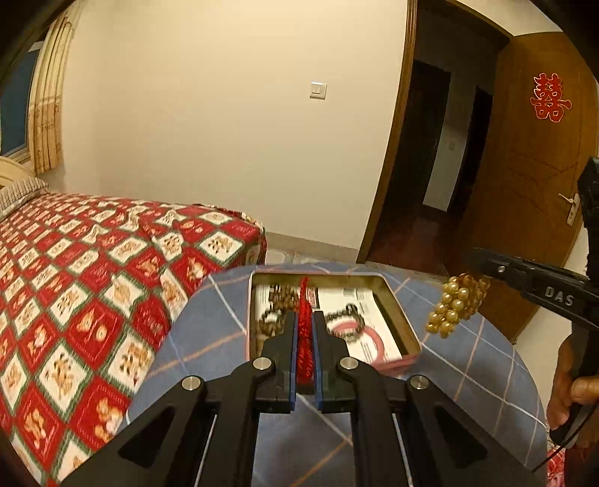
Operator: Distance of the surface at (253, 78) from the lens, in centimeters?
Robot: The depth is 101.1 centimeters.
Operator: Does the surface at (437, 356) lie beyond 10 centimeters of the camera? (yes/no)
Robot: Yes.
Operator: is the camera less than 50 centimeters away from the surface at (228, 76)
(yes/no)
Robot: No.
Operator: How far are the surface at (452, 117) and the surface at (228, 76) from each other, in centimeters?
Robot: That's roughly 273.1 centimeters.
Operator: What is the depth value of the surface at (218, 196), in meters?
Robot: About 1.440 meters from the camera.
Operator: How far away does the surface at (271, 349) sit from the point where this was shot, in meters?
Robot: Roughly 0.087 meters from the viewpoint.
